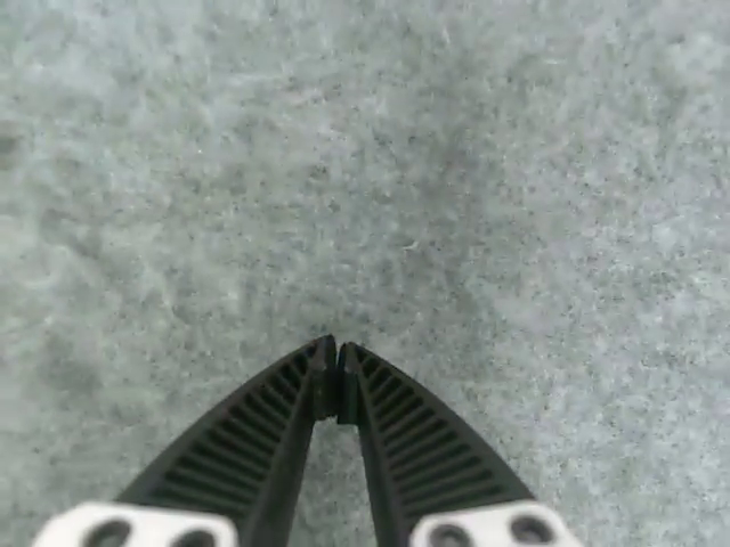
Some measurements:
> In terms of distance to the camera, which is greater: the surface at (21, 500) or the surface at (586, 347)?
The surface at (586, 347).
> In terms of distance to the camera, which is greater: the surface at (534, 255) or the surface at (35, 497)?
The surface at (534, 255).
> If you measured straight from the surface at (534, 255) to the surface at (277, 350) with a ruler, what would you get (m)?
0.083 metres.
